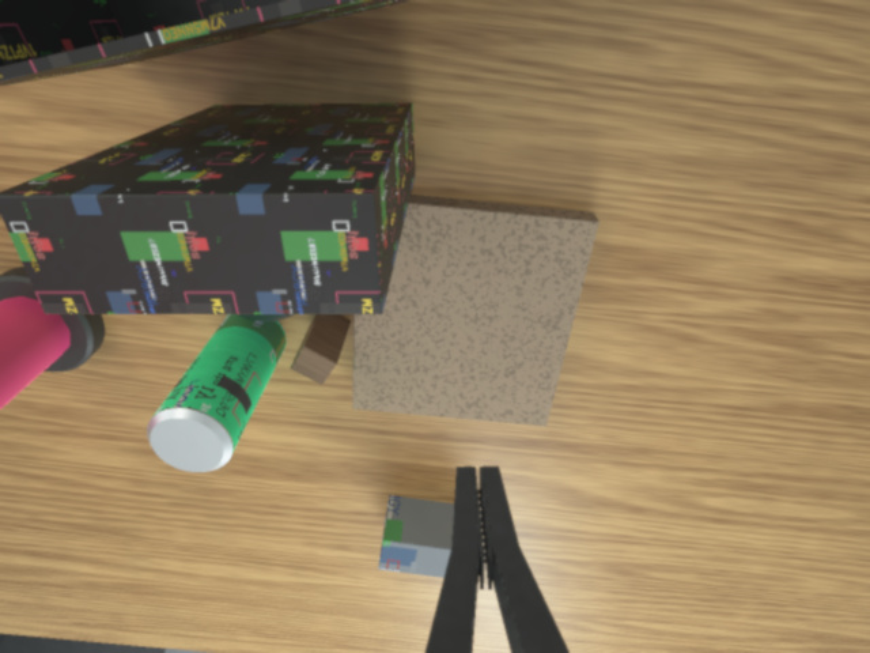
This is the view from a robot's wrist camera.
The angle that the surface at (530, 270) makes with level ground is 0 degrees.
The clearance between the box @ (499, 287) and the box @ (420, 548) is 4.9 inches.
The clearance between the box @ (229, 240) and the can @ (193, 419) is 4.1 inches.
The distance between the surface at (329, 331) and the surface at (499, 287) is 5.2 inches.
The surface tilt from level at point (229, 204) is 0 degrees.
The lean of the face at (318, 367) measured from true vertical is 90 degrees.
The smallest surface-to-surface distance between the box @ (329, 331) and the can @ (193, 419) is 0.8 inches.
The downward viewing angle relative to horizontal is 59 degrees.
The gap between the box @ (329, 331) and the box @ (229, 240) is 4.1 inches.
